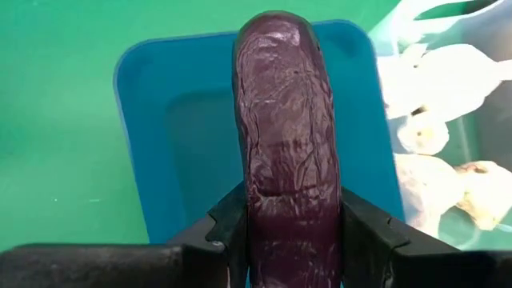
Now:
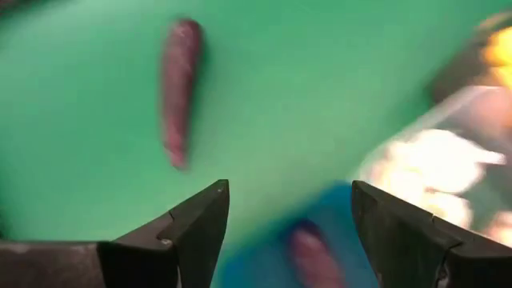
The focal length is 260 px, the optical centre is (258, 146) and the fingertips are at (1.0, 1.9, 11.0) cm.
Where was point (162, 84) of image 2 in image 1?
out of view
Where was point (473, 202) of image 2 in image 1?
[451, 132]
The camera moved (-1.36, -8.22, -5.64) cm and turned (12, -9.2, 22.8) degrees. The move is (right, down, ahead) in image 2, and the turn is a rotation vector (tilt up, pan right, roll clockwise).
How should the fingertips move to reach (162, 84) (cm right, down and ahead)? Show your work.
Same point in image 1: out of view, so can't triangulate
Depth: about 27.9 cm
Right of the camera = (x - centre x) * depth / focal length = (162 - 258) * 27.9 / 260 = -10.3 cm
Down from the camera = (y - centre y) * depth / focal length = (84 - 146) * 27.9 / 260 = -6.7 cm
From the fingertips = (right, down, depth) - fingertips = (-10.3, -6.7, 27.9) - (1.0, 1.9, 11.0) = (-11.3, -8.6, 16.9) cm
Between the fingers? no
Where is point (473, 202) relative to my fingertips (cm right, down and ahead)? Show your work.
Same point in image 1: (451, 132)
Lens distortion: small
Without the rotation = (451, 132) rotated by (-12, 9.2, -22.8) degrees = (505, 95)
Shift in y = 95 - 202 = -107 px
Pixels from centre = 95 - 146 = -51 px
Depth = (focal length * move down - pixels from centre * move ahead) / shift = (260 * (-8.22) - (-51) * (-5.64)) / (-107) = (-2137.2 - 287.64) / (-107) = -2424.84 / (-107) = 22.7 cm
Right of the camera: about 19.0 cm
Down from the camera: about 5.0 cm
From the fingertips = (right, down, depth) - fingertips = (19.0, 5.0, 22.7) - (1.0, 1.9, 11.0) = (18.0, 3.1, 11.7) cm
Between the fingers? no
